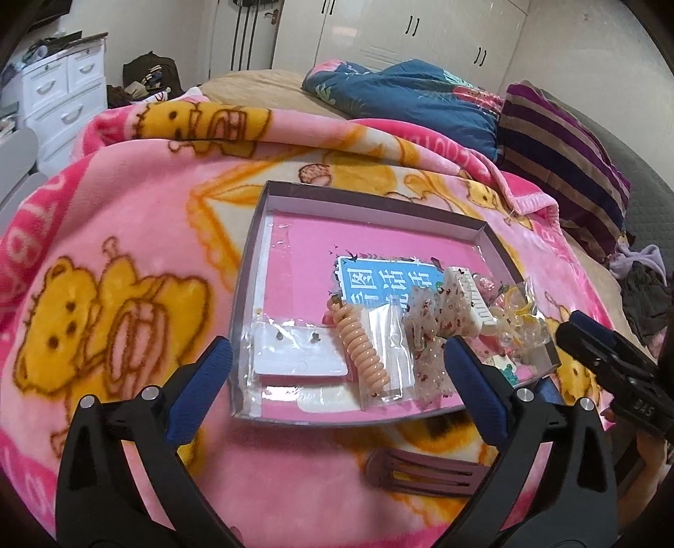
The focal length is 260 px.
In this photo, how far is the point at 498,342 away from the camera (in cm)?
22.2

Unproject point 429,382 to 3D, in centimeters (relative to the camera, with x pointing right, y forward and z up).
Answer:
(6.7, 16.7, -8.3)

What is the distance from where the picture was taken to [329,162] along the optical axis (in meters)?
0.396

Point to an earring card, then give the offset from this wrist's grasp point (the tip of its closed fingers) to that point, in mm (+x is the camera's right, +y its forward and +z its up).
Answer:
(295, 350), offset (-28, 40, -21)

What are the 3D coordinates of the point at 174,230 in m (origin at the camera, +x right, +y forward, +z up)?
(-0.167, 0.227, 0.039)

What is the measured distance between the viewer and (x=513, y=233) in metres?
0.397

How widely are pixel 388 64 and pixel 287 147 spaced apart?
2359mm

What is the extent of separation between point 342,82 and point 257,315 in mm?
724

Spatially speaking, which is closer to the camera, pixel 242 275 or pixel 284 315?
pixel 242 275

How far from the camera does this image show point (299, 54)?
176.7cm

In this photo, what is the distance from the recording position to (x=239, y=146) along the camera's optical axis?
35.7 cm

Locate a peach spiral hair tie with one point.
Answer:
[365,346]

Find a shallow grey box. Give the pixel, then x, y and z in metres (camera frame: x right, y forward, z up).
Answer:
(249, 270), at (-0.068, 0.194, -0.001)

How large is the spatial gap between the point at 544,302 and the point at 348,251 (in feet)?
1.023

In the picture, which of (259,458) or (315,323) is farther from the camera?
(315,323)

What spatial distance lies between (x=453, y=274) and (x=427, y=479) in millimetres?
171

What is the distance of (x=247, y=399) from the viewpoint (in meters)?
0.142

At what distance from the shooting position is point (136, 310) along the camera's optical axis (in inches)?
6.47

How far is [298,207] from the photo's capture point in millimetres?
280

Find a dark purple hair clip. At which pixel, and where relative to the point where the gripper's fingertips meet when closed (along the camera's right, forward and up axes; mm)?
[421, 474], offset (59, 1, -109)

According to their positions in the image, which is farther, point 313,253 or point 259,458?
point 313,253
